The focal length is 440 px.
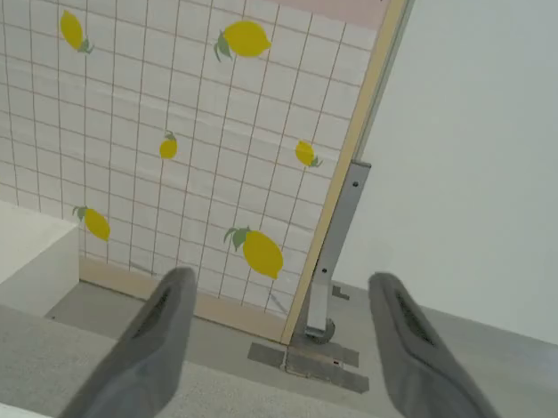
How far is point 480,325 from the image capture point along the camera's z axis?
107.0 cm

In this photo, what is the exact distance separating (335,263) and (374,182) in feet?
0.652

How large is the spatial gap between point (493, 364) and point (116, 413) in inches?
47.03

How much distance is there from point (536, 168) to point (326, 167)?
424mm

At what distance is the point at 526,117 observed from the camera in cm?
81.9

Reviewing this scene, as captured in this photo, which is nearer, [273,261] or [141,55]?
[141,55]

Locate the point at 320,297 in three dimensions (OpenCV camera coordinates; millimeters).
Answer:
(92, 196, 956)

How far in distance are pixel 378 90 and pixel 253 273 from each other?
41.1cm

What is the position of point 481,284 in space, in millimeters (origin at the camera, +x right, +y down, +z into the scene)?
(451, 168, 974)

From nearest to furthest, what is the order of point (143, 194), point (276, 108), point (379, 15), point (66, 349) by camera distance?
1. point (66, 349)
2. point (379, 15)
3. point (276, 108)
4. point (143, 194)

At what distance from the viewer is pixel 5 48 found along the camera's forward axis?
0.756 m

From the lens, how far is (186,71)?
28.52 inches

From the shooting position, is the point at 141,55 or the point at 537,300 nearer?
the point at 141,55

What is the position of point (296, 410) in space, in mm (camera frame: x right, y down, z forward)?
(15, 166, 349)

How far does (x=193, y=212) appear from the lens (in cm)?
82.6

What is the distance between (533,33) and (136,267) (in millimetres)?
850

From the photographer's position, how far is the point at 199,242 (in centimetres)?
84.9

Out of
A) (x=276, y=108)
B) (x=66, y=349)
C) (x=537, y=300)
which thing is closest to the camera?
(x=66, y=349)

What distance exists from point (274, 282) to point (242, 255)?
83 mm

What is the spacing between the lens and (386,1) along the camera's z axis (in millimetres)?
639

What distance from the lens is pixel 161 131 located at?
2.534ft

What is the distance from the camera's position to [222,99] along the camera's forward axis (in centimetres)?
73.2

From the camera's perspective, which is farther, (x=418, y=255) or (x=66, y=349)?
(x=418, y=255)
